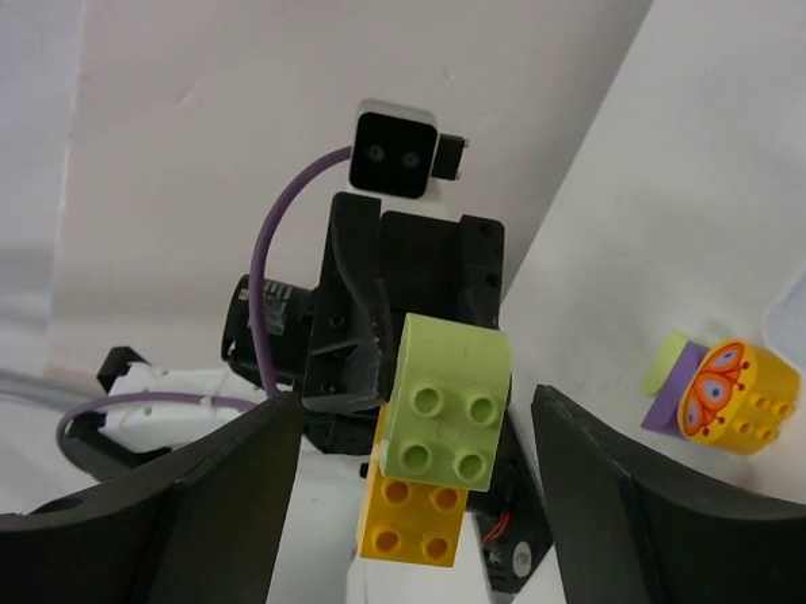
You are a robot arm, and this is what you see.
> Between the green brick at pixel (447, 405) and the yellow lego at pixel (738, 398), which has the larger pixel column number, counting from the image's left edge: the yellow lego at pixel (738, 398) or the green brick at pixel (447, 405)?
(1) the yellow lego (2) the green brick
1
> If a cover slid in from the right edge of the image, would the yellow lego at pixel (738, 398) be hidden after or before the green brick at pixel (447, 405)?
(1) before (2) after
1
